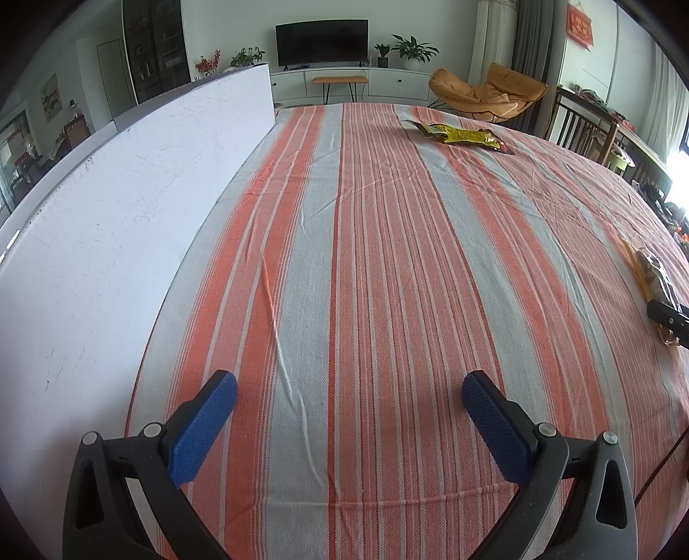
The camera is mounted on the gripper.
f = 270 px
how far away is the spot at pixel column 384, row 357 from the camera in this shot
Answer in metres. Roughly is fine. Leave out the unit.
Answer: 0.12
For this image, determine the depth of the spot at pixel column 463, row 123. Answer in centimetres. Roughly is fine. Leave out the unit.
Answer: 34
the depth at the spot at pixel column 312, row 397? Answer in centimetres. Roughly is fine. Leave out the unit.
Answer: 11
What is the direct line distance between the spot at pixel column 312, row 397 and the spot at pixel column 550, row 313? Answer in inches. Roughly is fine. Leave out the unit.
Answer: 6
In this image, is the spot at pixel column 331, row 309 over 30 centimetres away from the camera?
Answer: no
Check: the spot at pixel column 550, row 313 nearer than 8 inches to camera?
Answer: yes
